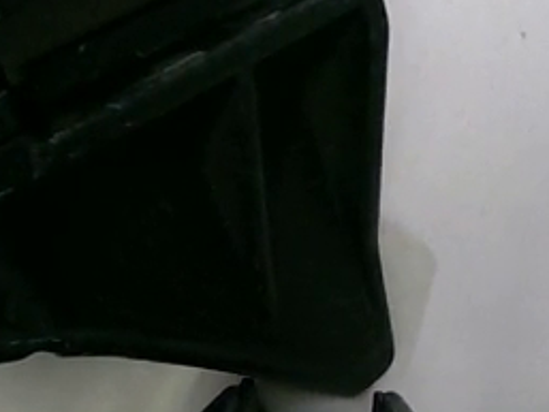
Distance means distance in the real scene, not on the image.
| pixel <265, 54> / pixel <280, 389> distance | 0.10 m |
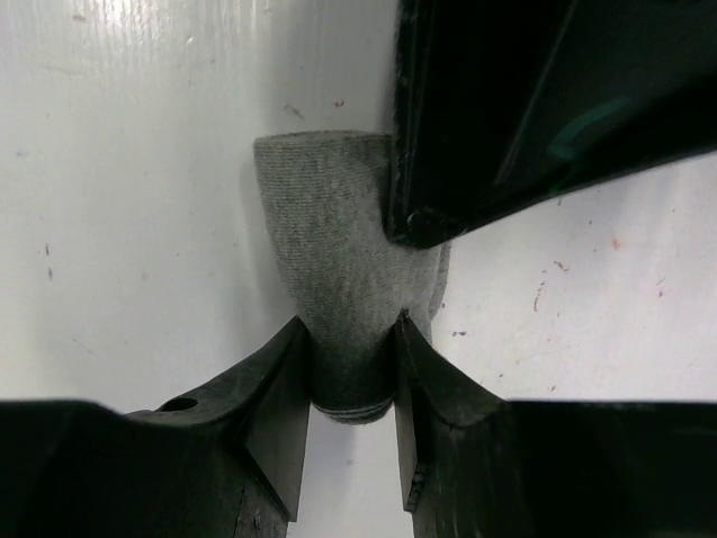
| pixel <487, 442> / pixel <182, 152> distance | 0.13 m |
